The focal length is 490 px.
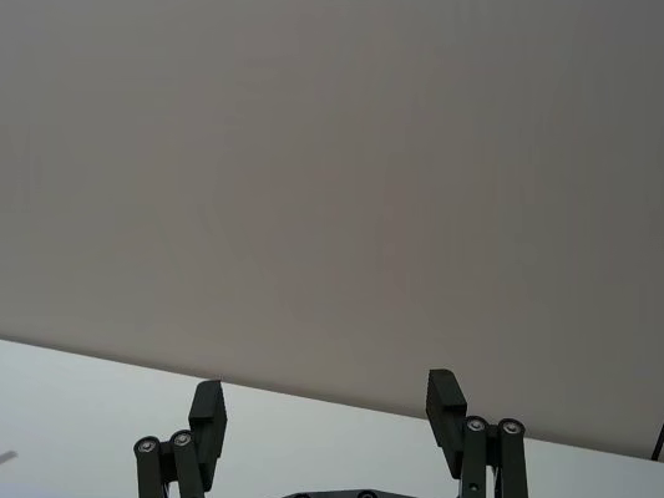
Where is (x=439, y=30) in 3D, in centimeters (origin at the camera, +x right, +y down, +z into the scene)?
(6.7, -13.8, 31.5)

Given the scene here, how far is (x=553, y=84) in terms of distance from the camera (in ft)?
1.019

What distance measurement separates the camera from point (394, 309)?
1.301 ft

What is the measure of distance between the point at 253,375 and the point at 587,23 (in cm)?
37.5

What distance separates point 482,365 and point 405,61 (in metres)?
0.238

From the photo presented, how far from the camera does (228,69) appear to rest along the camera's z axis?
35.8 cm

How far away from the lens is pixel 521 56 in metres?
0.309

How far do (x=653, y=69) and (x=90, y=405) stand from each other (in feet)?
1.610

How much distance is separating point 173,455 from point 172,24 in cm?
32.1

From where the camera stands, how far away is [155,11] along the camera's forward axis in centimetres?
35.5

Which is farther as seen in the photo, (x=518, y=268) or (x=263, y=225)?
(x=263, y=225)

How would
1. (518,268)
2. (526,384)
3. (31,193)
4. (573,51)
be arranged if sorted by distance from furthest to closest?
(31,193) > (526,384) > (518,268) > (573,51)

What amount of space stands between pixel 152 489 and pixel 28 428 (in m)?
0.353

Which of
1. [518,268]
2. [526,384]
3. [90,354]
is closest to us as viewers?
[518,268]

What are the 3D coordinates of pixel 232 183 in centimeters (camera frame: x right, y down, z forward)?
(-8.0, -5.2, 39.1)

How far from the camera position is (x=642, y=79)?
0.298m

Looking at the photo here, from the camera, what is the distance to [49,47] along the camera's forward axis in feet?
1.268

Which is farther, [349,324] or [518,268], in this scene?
[349,324]

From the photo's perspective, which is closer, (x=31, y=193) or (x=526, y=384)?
(x=526, y=384)

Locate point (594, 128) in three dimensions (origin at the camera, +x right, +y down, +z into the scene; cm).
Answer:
(16.4, -7.5, 31.4)

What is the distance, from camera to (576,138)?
31.8 cm

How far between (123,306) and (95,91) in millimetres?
200

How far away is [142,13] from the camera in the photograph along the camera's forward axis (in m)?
0.358
